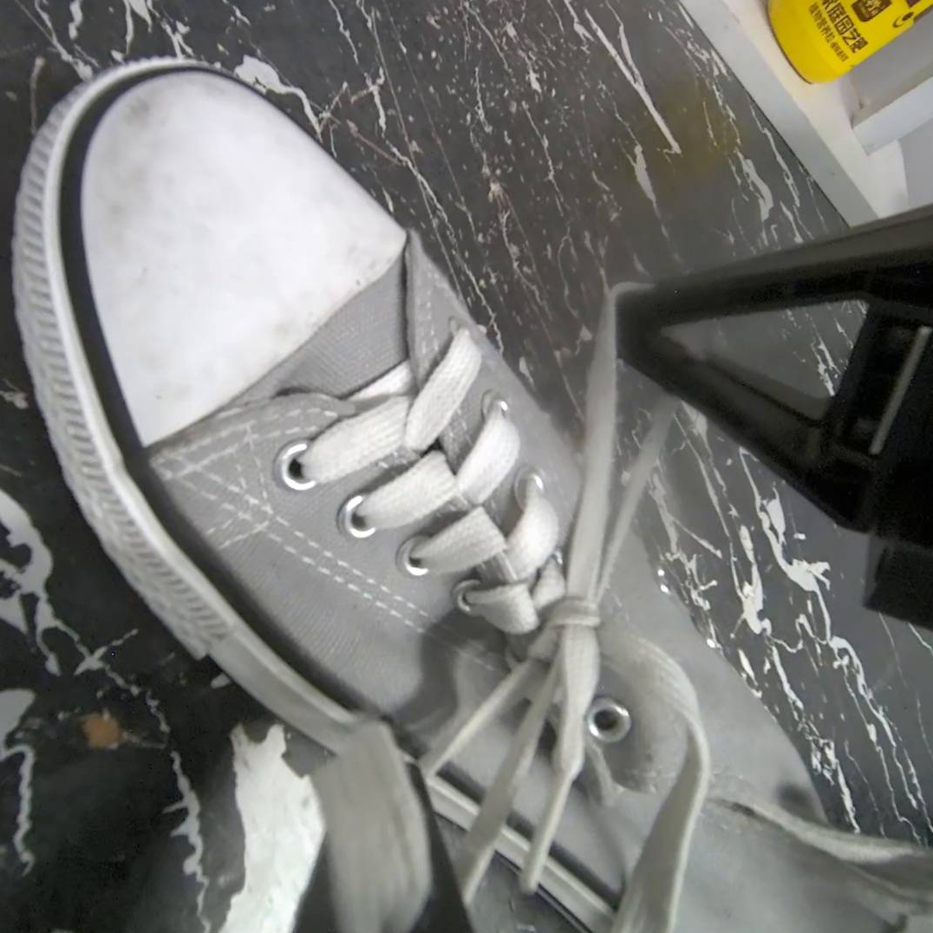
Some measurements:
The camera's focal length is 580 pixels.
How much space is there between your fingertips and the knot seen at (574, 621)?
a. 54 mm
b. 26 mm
a
